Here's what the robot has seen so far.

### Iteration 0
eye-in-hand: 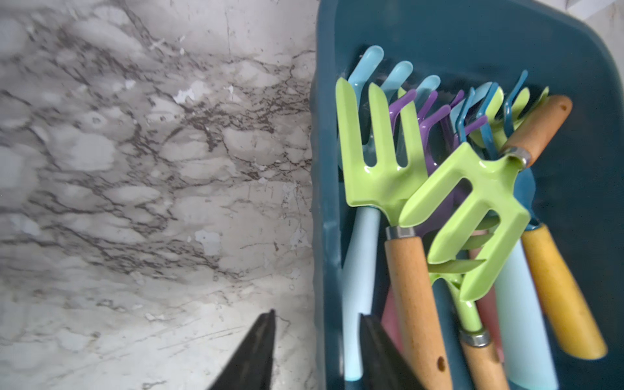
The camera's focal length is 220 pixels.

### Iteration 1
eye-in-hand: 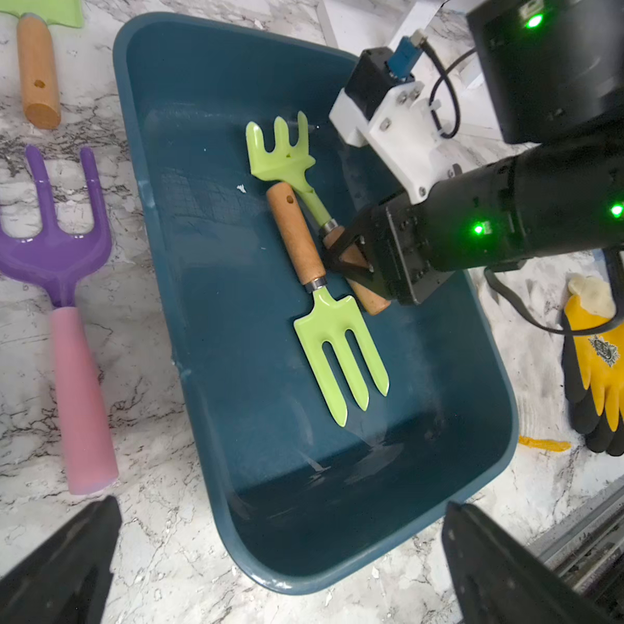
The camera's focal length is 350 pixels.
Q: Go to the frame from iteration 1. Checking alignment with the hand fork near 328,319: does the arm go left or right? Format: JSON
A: {"answer": "right"}
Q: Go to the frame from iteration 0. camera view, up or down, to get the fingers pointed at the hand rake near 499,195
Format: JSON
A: {"answer": "up"}
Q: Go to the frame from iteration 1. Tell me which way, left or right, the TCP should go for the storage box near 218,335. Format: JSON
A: {"answer": "left"}
